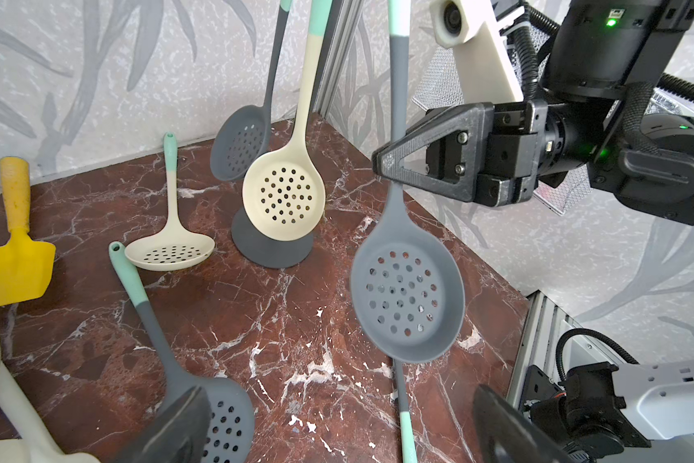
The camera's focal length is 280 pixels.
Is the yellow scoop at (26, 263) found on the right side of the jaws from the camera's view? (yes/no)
No
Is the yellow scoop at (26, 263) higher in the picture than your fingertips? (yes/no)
Yes
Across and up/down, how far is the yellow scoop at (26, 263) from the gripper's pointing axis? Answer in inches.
left: 14.3, down: 2.9
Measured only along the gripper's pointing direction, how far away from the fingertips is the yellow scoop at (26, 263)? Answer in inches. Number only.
8.3
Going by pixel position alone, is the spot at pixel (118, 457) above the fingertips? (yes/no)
No
